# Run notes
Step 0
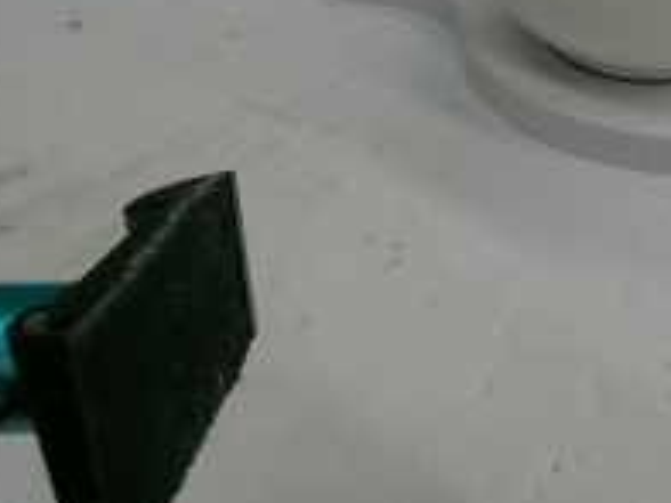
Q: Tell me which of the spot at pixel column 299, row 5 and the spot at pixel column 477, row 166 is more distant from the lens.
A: The spot at pixel column 299, row 5
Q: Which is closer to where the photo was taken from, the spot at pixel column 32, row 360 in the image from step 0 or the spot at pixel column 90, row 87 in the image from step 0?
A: The spot at pixel column 32, row 360 in the image from step 0
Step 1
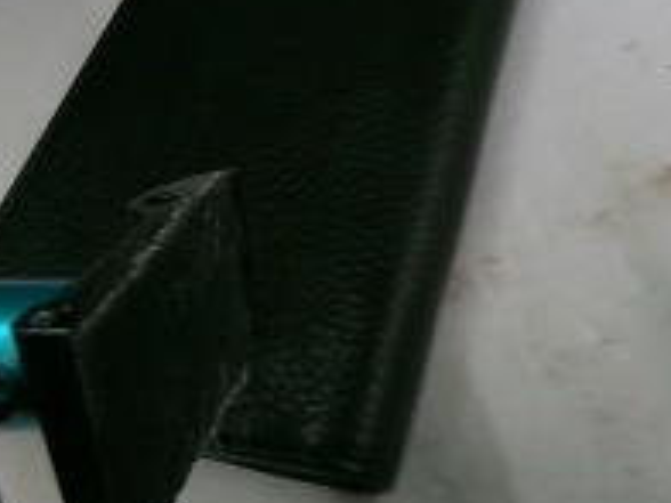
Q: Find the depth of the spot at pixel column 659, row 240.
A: 14.1 centimetres
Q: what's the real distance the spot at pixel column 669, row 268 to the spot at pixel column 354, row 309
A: 6.2 centimetres
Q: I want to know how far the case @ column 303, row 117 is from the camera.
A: 15.9 centimetres
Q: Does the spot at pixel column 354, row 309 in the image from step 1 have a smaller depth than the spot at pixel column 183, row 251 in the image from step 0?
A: Nope
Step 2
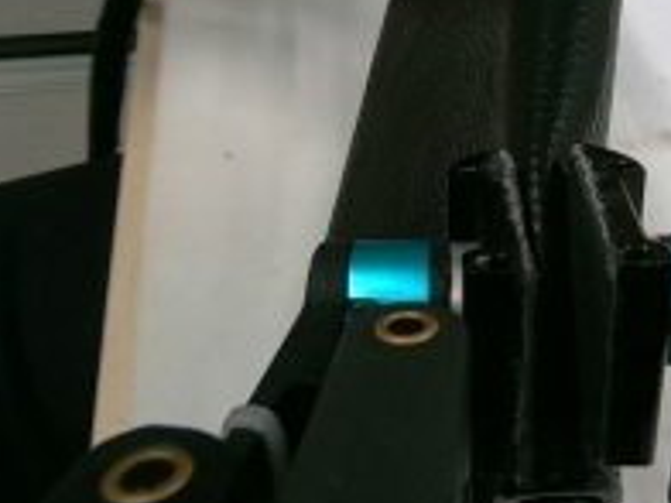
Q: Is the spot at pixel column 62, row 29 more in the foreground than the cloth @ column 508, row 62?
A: Nope
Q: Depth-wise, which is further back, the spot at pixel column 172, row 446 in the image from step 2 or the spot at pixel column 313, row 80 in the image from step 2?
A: The spot at pixel column 313, row 80 in the image from step 2
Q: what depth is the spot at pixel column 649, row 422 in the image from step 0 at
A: 17.1 centimetres
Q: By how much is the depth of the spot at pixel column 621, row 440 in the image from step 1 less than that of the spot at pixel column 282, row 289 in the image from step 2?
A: 13.7 centimetres
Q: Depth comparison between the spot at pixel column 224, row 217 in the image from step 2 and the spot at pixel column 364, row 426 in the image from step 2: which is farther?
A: The spot at pixel column 224, row 217 in the image from step 2
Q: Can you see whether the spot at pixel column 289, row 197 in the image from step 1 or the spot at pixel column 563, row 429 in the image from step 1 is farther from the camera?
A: The spot at pixel column 289, row 197 in the image from step 1
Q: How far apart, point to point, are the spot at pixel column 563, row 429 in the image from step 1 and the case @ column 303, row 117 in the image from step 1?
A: 8.2 centimetres
